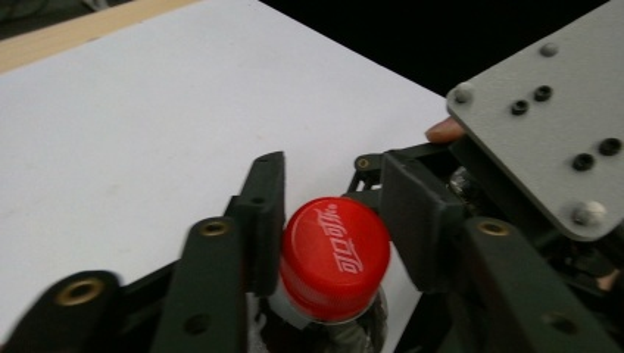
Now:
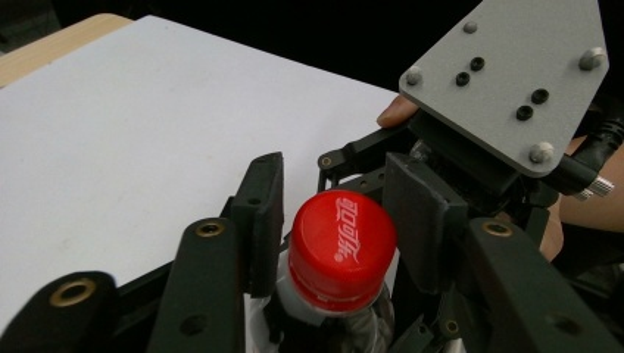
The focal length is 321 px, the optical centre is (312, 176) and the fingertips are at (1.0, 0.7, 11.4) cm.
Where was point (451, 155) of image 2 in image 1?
[489, 190]
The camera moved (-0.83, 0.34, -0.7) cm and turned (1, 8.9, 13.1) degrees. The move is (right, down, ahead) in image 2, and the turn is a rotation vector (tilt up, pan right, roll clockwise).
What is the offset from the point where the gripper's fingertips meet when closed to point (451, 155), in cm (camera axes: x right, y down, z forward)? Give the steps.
In image 1: (489, 190)
Lens distortion: too large to triangulate
Estimated depth ≈ 14.0 cm
Right of the camera = (x - centre x) * depth / focal length = (451 - 312) * 14.0 / 321 = 6.1 cm
Down from the camera = (y - centre y) * depth / focal length = (155 - 176) * 14.0 / 321 = -0.9 cm
Offset = (right, down, depth) - fingertips = (6.1, -0.9, 14.0) - (1.0, 0.7, 11.4) = (5.1, -1.6, 2.6) cm
Between the fingers? no
